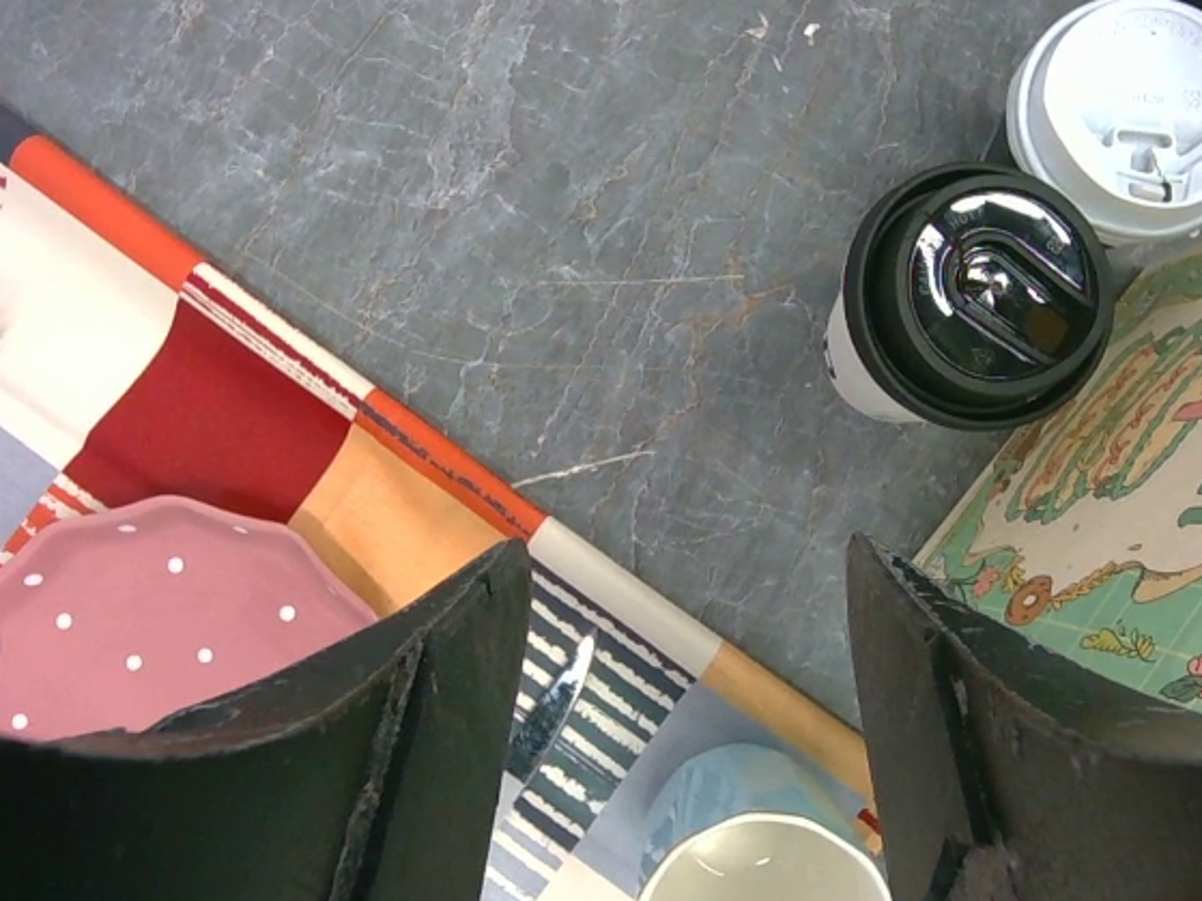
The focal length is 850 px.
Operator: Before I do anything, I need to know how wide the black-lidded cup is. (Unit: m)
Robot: 0.083
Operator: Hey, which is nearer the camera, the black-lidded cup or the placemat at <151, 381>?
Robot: black-lidded cup
